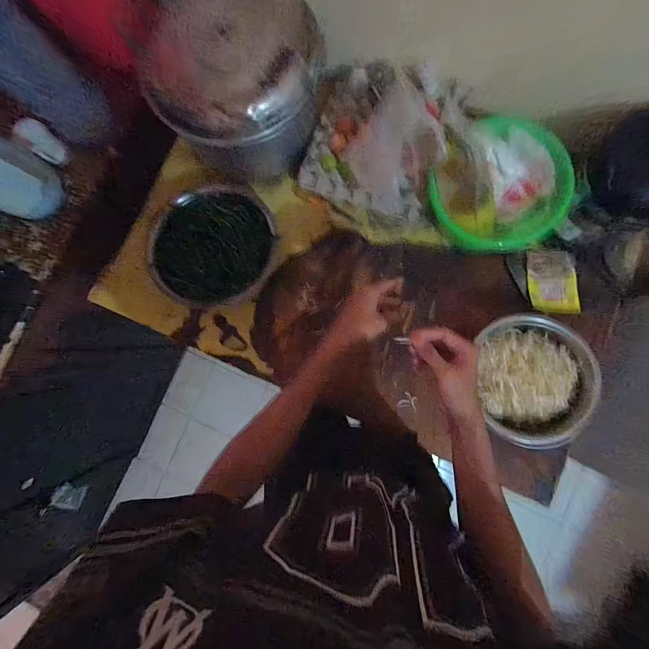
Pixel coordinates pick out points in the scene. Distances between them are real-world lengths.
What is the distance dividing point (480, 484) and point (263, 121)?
72.6 centimetres

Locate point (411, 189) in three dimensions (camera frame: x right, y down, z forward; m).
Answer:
(0.202, -0.312, 0.706)

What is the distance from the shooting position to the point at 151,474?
3.696 feet

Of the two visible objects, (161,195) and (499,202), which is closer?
(499,202)

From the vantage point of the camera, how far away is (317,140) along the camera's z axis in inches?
29.49

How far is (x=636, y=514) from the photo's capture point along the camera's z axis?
754mm

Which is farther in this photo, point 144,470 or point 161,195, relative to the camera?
point 144,470

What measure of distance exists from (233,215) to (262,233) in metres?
0.079

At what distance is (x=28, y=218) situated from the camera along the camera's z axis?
0.686m

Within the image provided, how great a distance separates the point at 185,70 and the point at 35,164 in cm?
38.7

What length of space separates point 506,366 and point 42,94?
112.4cm

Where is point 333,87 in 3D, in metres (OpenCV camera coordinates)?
(0.022, -0.577, 0.746)

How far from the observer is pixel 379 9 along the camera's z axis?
657 millimetres

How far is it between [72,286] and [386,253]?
0.857 meters

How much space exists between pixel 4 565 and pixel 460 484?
58.47 inches

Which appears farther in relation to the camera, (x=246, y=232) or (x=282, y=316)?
(x=282, y=316)

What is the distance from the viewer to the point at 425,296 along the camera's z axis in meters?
0.769

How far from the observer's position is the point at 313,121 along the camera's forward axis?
29.38 inches

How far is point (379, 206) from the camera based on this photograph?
74.8 centimetres

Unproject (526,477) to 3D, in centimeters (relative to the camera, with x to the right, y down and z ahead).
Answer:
(45.3, 34.3, 68.7)

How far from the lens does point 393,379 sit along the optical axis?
2.482 feet
